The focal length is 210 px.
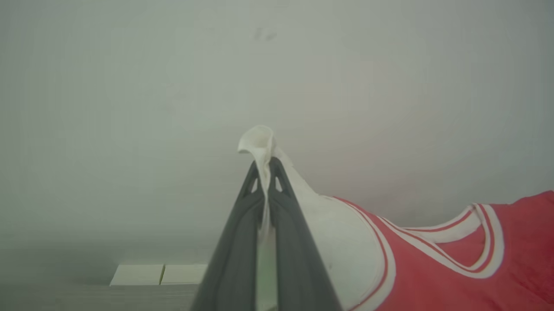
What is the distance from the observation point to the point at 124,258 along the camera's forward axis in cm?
40.4

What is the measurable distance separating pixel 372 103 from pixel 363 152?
7.5 centimetres

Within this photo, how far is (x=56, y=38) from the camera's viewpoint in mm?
215

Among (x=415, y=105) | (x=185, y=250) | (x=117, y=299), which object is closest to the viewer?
(x=117, y=299)

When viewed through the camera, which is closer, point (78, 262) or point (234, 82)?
point (234, 82)

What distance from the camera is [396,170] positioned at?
34.0cm

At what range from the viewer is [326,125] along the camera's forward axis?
0.955 ft

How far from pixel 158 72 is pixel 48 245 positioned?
0.422 m

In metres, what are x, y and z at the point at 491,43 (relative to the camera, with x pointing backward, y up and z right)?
(-0.253, 0.135, 0.276)

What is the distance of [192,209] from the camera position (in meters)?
0.348

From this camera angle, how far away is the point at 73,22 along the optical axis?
20.9cm

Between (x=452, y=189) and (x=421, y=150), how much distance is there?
129mm

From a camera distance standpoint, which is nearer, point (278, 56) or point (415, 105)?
point (278, 56)

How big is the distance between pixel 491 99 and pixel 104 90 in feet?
1.707

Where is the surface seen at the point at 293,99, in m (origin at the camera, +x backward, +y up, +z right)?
(-0.269, 0.063, 0.022)

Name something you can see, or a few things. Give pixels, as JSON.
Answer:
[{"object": "garment", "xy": [433, 268]}]

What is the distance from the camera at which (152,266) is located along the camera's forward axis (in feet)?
1.388

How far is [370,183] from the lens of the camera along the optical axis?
13.76 inches
